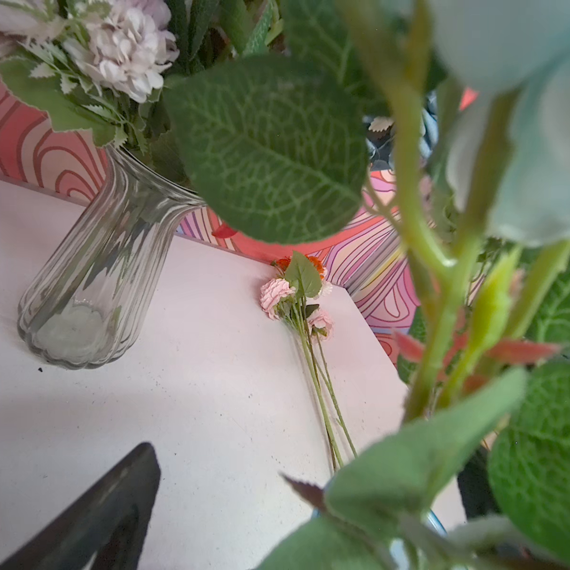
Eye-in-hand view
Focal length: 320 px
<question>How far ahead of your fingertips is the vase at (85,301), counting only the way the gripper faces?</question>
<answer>In the gripper's forward direction, the gap from the tips to the vase at (85,301) measures 0.176 m.</answer>
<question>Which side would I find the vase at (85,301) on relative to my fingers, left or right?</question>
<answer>The vase at (85,301) lies to the gripper's left.</answer>
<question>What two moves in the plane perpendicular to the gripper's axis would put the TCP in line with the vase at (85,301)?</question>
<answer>To line the gripper up with the vase at (85,301) in its own frame, it should move 0.192 m left and 0.052 m down.</answer>
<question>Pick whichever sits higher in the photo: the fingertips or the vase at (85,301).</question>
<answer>The vase at (85,301) is higher in the photo.</answer>
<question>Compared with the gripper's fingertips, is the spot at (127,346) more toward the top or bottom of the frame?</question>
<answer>The spot at (127,346) is closer to the top edge than the gripper's fingertips.</answer>
